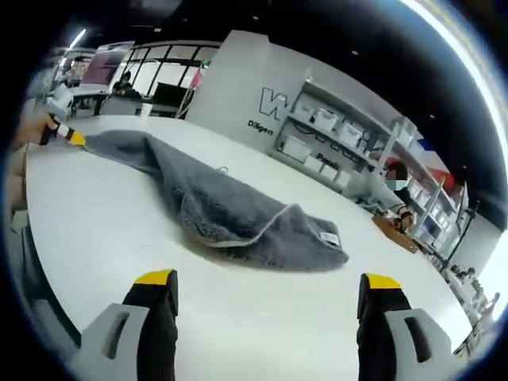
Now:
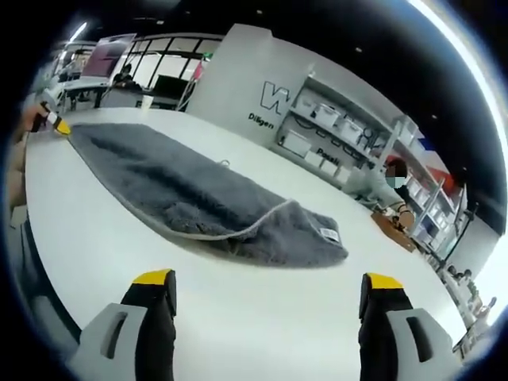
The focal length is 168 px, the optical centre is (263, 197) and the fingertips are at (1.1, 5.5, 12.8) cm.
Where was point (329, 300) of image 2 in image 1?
[329, 304]
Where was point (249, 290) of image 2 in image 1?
[249, 294]
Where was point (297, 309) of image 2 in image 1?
[296, 314]
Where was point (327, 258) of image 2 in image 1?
[326, 262]
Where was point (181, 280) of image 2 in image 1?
[182, 284]
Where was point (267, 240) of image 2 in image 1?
[266, 243]
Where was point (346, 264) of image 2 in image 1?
[346, 268]
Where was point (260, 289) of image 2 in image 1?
[261, 293]
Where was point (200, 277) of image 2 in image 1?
[202, 279]
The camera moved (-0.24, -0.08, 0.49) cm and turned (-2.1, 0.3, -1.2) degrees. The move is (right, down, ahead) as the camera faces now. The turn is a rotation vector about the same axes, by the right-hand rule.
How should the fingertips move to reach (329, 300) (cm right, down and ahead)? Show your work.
Match in image 1: (329, 304)
Lens distortion: too large to triangulate
Depth ≈ 19.5 cm
Right of the camera ≈ 9.6 cm
Down from the camera ≈ 14.8 cm
Offset = (right, down, depth) − fingertips = (9.6, 14.8, 19.5) − (1.1, 5.5, 12.8) = (8.5, 9.3, 6.7) cm
Between the fingers? no
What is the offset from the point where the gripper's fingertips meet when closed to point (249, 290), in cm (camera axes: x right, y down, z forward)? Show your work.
Match in image 1: (249, 294)
Lens distortion: too large to triangulate
Depth ≈ 16.5 cm
Right of the camera ≈ -1.5 cm
Down from the camera ≈ 10.3 cm
Offset = (right, down, depth) − fingertips = (-1.5, 10.3, 16.5) − (1.1, 5.5, 12.8) = (-2.6, 4.8, 3.7) cm
Between the fingers? no
